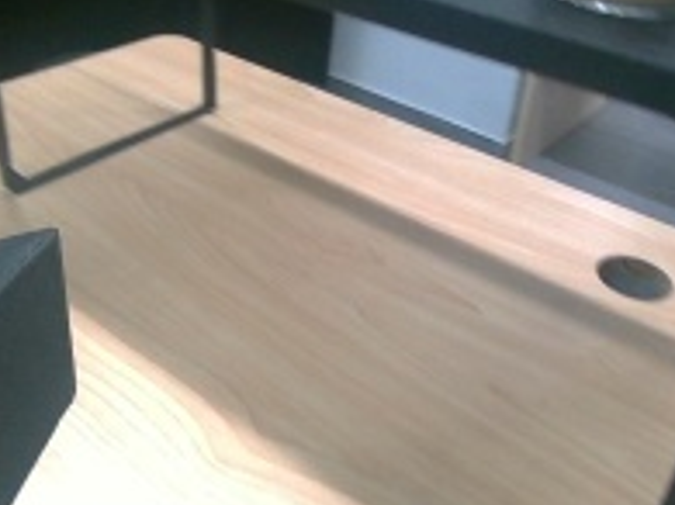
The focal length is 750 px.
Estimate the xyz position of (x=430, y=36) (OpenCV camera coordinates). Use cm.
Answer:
(3.6, -8.3, 28.3)

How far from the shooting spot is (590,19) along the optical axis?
27.3 centimetres

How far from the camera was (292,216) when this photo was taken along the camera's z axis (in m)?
0.585

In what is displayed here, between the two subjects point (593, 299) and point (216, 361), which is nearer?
point (216, 361)

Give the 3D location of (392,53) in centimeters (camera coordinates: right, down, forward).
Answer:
(14.7, -53.1, 197.9)

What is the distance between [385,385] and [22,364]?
14.61 inches

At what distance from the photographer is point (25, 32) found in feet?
4.101

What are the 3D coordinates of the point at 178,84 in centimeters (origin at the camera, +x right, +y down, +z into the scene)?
(-16.5, -17.4, 77.1)

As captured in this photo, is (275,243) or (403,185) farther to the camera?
(403,185)

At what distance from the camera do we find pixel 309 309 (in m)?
0.496

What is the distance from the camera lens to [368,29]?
78.41 inches

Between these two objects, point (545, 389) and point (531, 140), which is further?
point (531, 140)

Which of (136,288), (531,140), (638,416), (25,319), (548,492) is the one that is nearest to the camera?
(25,319)

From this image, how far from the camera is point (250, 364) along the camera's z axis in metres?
0.449

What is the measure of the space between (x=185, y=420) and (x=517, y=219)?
1.062 ft

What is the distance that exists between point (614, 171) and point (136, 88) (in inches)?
59.37

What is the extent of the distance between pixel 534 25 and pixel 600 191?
1692mm

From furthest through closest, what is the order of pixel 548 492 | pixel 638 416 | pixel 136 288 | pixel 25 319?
pixel 136 288
pixel 638 416
pixel 548 492
pixel 25 319

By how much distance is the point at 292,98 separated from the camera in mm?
764

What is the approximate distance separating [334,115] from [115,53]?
0.899 feet

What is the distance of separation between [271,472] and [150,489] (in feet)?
0.196

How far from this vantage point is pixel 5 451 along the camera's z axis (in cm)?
8.1

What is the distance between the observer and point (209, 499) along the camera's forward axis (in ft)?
1.211
